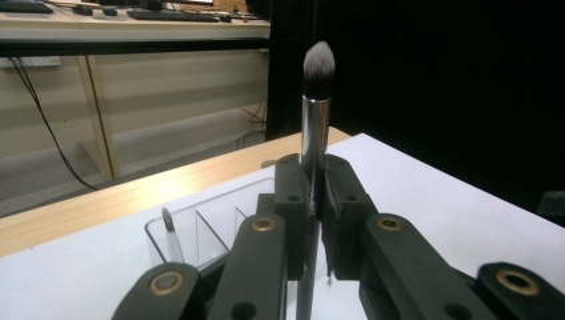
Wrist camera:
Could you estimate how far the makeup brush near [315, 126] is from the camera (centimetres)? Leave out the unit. 8.3
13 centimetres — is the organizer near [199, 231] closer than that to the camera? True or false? false
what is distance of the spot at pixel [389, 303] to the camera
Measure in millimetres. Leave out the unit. 66
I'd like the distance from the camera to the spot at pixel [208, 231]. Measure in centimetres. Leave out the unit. 23.3
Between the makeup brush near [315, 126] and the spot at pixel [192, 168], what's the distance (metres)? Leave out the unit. 0.453
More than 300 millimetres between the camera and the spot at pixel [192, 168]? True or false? true
